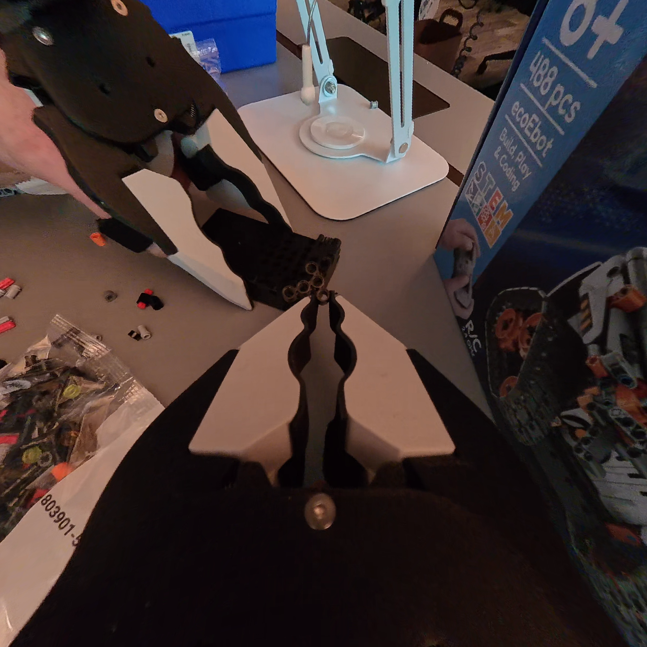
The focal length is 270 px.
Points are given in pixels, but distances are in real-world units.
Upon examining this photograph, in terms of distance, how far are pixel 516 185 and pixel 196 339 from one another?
210 millimetres

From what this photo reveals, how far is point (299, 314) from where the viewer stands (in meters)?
0.114

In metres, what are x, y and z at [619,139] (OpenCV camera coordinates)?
(0.095, -0.059, 0.087)

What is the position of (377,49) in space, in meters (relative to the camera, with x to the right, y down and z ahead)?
(0.087, -0.442, 0.437)

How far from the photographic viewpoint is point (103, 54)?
121mm

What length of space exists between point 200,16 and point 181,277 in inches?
13.32

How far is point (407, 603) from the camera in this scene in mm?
40

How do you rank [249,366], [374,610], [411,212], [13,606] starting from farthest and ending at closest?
[411,212]
[13,606]
[249,366]
[374,610]

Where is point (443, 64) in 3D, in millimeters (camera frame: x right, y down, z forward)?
(762, -1645, 1722)

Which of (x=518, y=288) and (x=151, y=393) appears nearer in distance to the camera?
(x=518, y=288)

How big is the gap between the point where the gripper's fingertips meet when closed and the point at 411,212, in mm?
169

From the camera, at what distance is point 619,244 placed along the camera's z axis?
3.53 inches

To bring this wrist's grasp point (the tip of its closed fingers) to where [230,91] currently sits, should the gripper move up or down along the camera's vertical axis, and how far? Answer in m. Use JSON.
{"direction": "up", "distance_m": 0.290}

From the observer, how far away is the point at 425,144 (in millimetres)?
319

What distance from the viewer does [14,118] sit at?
0.129 m

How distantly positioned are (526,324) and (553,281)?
0.086 feet

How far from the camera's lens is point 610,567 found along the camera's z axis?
0.105 m

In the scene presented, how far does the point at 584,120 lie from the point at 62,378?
282 millimetres

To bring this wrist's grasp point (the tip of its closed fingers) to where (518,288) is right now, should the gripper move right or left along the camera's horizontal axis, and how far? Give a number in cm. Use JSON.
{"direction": "right", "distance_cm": 9.8}

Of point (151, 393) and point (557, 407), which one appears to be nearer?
point (557, 407)

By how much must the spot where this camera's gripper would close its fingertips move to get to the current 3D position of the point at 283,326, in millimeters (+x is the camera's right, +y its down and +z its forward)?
(-16, 16, -47)

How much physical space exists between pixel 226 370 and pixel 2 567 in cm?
15.6

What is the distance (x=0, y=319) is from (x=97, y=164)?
152 millimetres

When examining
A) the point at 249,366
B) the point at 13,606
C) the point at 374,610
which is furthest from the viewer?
the point at 13,606

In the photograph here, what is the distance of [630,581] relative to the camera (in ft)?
0.320

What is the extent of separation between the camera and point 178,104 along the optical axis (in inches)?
5.74

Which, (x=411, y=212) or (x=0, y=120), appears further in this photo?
(x=411, y=212)
